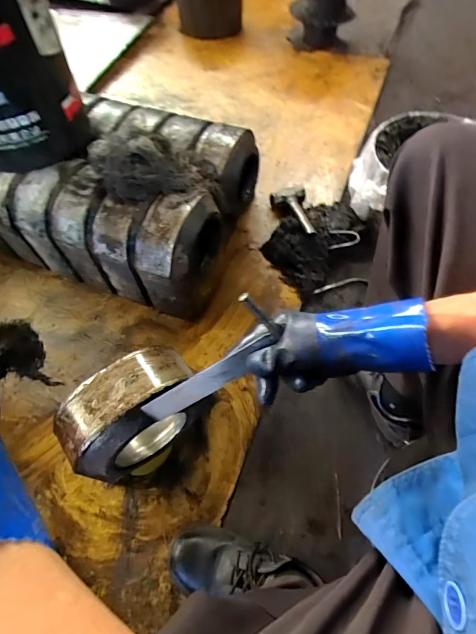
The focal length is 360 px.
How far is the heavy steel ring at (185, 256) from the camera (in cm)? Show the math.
Edges: (179, 196), (179, 318)
Real size ~ 26.7 cm
Size in pixels = 318 - 196 = 122 px
Distance from the camera = focal length * real size / size in pixels = 360 * 26.7 / 122 = 78.8 cm
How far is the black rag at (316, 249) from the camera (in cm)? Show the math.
Edges: (341, 202), (282, 280)
Real size ~ 25.1 cm
Size in pixels = sqrt((341 - 282)**2 + (280 - 202)**2) = 98 px
Distance from the camera = focal length * real size / size in pixels = 360 * 25.1 / 98 = 92.2 cm
